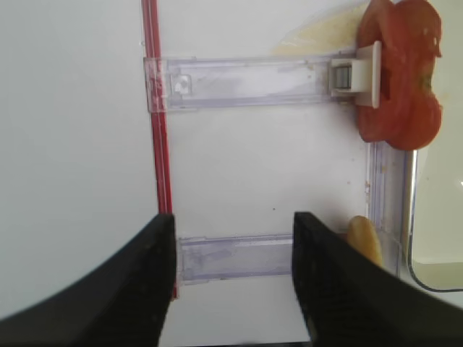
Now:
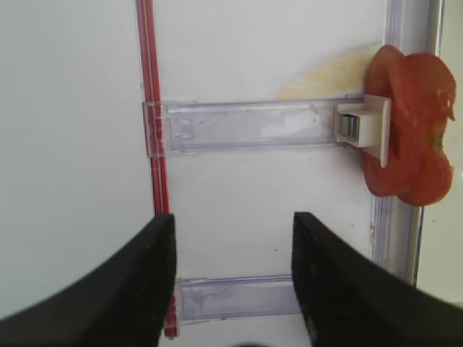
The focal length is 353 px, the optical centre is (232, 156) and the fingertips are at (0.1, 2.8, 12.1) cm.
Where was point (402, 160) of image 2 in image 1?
[392, 100]
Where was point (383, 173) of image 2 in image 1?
[374, 117]
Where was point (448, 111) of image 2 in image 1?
[435, 49]
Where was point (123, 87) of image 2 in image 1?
[125, 43]
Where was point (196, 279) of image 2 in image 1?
[195, 238]
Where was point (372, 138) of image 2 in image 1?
[364, 83]
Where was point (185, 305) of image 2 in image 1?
[185, 264]
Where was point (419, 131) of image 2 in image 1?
[407, 68]
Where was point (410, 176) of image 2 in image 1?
[401, 116]
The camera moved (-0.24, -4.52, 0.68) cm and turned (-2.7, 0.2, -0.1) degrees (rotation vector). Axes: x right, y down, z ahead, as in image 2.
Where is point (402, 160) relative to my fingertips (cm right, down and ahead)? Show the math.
In image 1: (392, 100)
Lens distortion: small
Corrected for the turn = (392, 100) rotated by (2.7, -0.2, 0.1) degrees = (392, 83)
Parallax in y = 83 - 160 = -77 px
Pixels from centre = 83 - 156 = -73 px
Depth = (focal length * move down - pixels from centre * move ahead) / parallax = (353 * (-4.52) - (-73) * 0.68) / (-77) = (-1595.56 - (-49.64)) / (-77) = -1545.92 / (-77) = 20.1 cm
Right of the camera = (x - centre x) * depth / focal length = (402 - 232) * 20.1 / 353 = 9.7 cm
Down from the camera = (y - centre y) * depth / focal length = (160 - 156) * 20.1 / 353 = 0.2 cm
From the fingertips = (right, down, depth) - fingertips = (9.7, 0.2, 20.1) - (0.1, 2.8, 12.1) = (9.6, -2.6, 8.0) cm
Between the fingers? no
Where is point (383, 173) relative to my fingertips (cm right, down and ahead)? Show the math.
In image 1: (374, 117)
Lens distortion: small
Corrected for the turn = (374, 117) rotated by (2.7, -0.2, 0.1) degrees = (374, 100)
Parallax in y = 100 - 173 = -73 px
Pixels from centre = 100 - 156 = -56 px
Depth = (focal length * move down - pixels from centre * move ahead) / parallax = (353 * (-4.52) - (-56) * 0.68) / (-73) = (-1595.56 - (-38.08)) / (-73) = -1557.48 / (-73) = 21.3 cm
Right of the camera ≈ 9.0 cm
Down from the camera ≈ 1.0 cm
From the fingertips = (right, down, depth) - fingertips = (9.0, 1.0, 21.3) - (0.1, 2.8, 12.1) = (8.9, -1.8, 9.2) cm
Between the fingers? no
